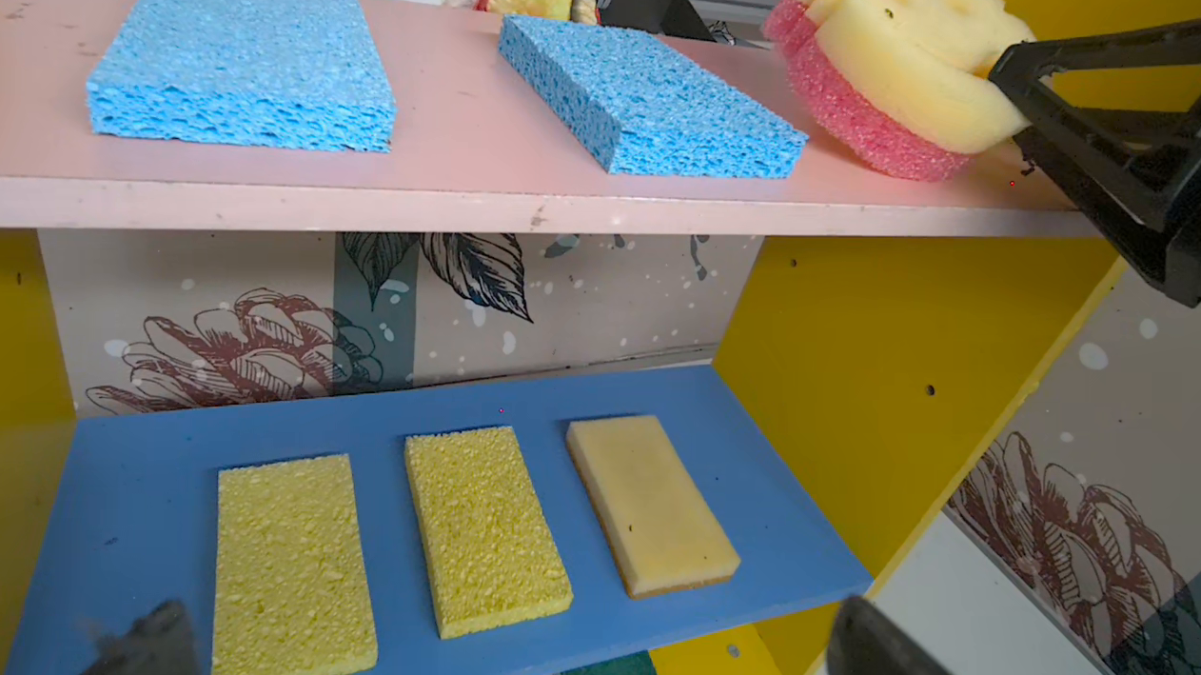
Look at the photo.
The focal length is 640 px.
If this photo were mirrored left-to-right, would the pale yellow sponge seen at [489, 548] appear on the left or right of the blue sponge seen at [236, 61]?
left
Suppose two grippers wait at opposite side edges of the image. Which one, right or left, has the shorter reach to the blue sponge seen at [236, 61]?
left
